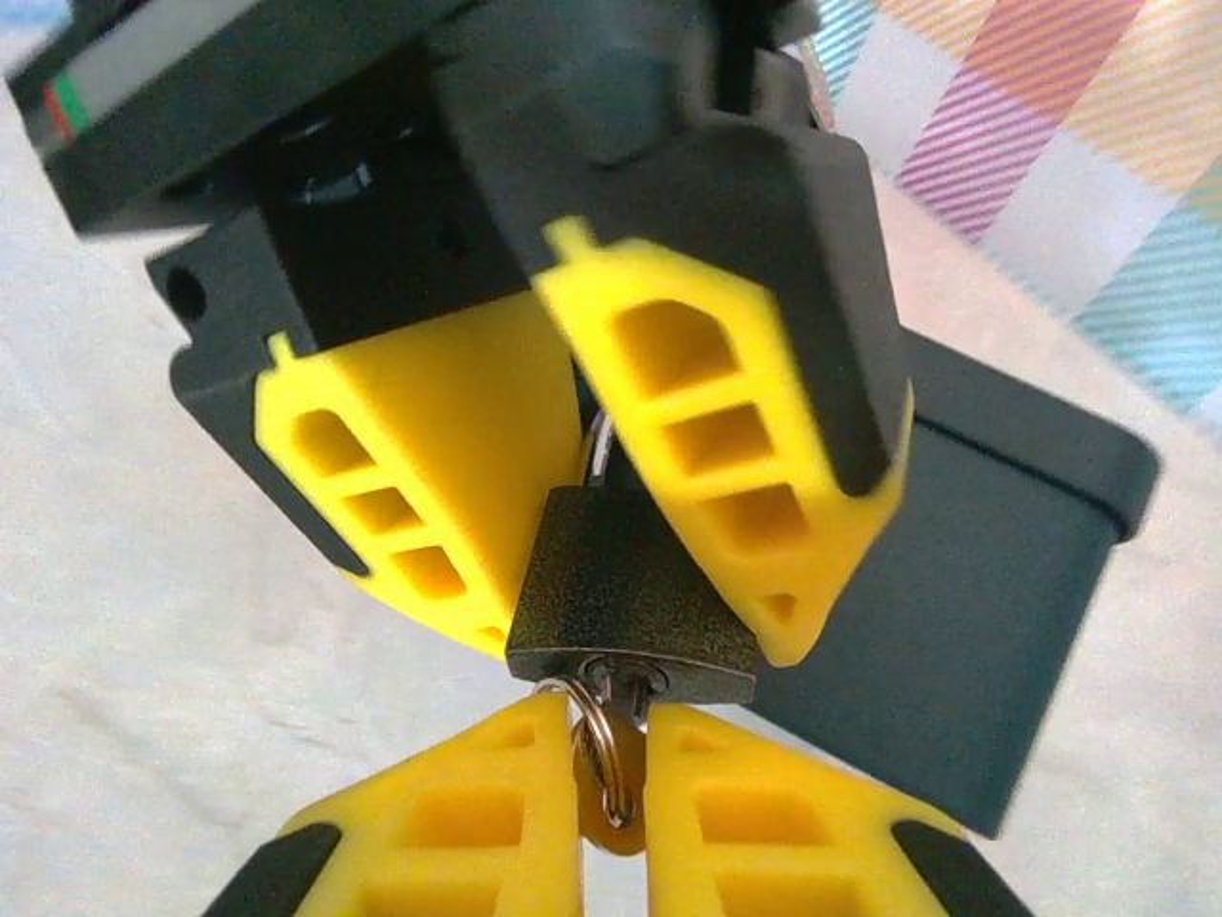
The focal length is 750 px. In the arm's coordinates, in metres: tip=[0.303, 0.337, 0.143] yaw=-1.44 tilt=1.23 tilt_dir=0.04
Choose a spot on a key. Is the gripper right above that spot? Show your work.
Key: pixel (606, 717)
Spot straight below the gripper: below the image
Gap right in the image ~ -0.003 m
Gap up in the image ~ -0.002 m
Image right, in the arm's axes = (cos(yaw), sin(yaw)) = (cos(-1.44), sin(-1.44)) = (0.130, -0.991)
Image up, in the arm's axes = (-sin(yaw), cos(yaw)) = (0.991, 0.130)
Move = gap right * image right + gap up * image up = -0.003 * (0.130, -0.991) + (-0.002) * (0.991, 0.130) = (-0.002, 0.003) m
Goal = tip + move = (0.303, 0.337) + (-0.002, 0.003) = (0.301, 0.340) m
Distance to move = sqrt((-0.002)**2 + 0.003**2) = 0.004 m
Lined up (within 0.02 m)? 0.004 < 0.02, so yes
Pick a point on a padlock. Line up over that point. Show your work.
Padlock: pixel (615, 583)
Spot straight below the gripper: below the image
Gap right in the image ~ -0.003 m
Gap up in the image ~ 0.016 m
Image right, in the arm's axes = (cos(yaw), sin(yaw)) = (cos(-1.44), sin(-1.44)) = (0.130, -0.991)
Image up, in the arm's axes = (-sin(yaw), cos(yaw)) = (0.991, 0.130)
Move = gap right * image right + gap up * image up = -0.003 * (0.130, -0.991) + 0.016 * (0.991, 0.130) = (0.015, 0.005) m
Goal = tip + move = (0.303, 0.337) + (0.015, 0.005) = (0.318, 0.342) m
Distance to move = sqrt(0.015**2 + 0.005**2) = 0.016 m
Lined up to begin with (within 0.02 m)? 0.016 < 0.02, so yes
